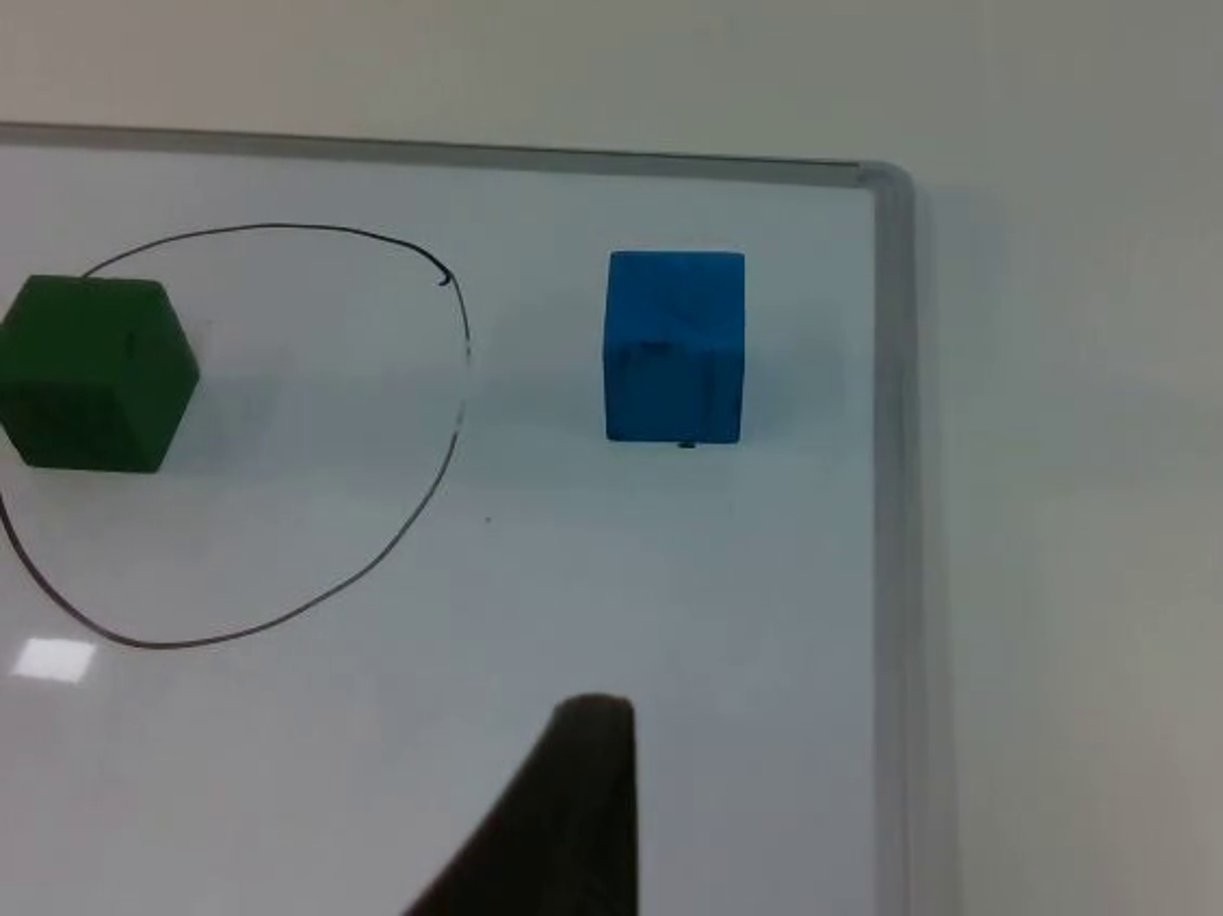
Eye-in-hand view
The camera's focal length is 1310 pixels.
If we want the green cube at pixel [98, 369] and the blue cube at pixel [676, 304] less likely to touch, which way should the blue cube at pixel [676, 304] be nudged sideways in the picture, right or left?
Right.
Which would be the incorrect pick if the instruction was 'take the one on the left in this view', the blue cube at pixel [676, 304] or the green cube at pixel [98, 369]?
The blue cube.
